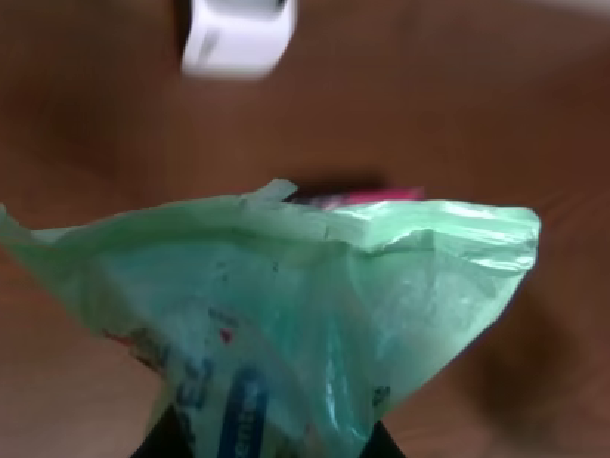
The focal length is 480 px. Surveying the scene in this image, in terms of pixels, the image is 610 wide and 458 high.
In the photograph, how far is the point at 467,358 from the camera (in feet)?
1.63

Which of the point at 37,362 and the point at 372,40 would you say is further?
the point at 372,40

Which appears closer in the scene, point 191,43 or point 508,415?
point 191,43

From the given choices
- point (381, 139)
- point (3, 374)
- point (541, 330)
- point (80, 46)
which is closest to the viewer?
point (3, 374)

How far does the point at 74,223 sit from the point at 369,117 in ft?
0.99

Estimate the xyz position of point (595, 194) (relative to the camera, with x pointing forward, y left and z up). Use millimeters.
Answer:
(656, -375, 46)

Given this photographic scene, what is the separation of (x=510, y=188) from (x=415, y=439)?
0.30 metres

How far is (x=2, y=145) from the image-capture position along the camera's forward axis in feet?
1.05

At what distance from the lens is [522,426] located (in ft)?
1.69

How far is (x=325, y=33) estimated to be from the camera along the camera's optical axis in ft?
1.59

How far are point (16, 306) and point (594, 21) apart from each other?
33.09 inches

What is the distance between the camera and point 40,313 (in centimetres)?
31.5

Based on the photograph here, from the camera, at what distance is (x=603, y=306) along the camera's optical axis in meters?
0.62

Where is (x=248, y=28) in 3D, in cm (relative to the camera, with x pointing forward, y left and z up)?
(36.7, 4.4, 15.6)

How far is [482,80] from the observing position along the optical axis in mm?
589

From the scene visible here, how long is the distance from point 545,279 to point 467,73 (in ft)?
0.84

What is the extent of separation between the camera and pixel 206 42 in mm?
367

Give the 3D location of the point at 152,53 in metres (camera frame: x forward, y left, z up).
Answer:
(0.389, 0.128, 0.147)

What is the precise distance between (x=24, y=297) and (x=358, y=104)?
34.8 centimetres

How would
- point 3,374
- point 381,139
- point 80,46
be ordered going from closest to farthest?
point 3,374, point 80,46, point 381,139

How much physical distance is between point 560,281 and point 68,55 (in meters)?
0.57

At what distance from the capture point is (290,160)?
0.44 meters

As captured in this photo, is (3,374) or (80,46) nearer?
(3,374)
